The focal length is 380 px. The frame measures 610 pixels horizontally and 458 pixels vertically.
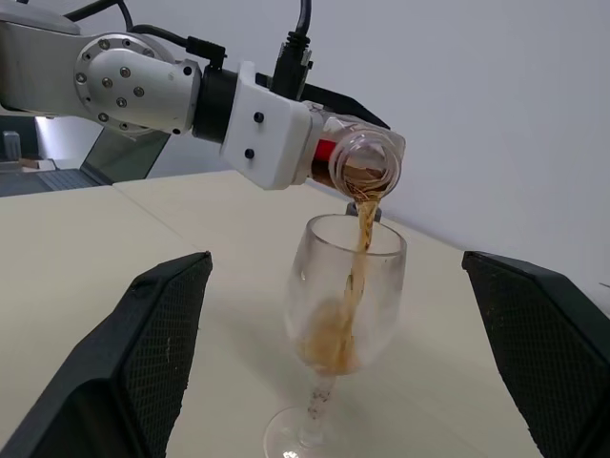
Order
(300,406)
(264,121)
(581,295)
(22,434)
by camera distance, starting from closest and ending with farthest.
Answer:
1. (22,434)
2. (581,295)
3. (264,121)
4. (300,406)

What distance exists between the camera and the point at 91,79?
19.7cm

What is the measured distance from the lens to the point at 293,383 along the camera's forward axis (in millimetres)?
315

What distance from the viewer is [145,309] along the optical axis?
6.7 cm

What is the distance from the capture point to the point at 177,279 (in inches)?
3.07

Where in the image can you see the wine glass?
(337, 324)

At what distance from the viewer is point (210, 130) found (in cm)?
22.7

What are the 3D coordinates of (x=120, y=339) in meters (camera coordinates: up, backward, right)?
(-0.018, -0.061, -0.030)

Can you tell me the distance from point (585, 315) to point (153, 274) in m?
0.08

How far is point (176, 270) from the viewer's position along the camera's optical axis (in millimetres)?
80

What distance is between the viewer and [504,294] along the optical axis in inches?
3.28

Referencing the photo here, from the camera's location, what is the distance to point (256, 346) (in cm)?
34.7

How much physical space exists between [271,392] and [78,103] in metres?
0.24

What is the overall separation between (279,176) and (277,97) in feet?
0.12

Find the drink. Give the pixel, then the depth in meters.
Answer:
[365,229], 0.215 meters

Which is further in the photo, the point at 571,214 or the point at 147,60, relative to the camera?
the point at 571,214

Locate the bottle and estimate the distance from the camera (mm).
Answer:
(367, 164), 194 mm

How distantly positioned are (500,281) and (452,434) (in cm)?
26.2

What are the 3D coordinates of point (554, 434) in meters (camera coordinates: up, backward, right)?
(-0.037, -0.067, 0.045)

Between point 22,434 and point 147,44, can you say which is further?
point 147,44
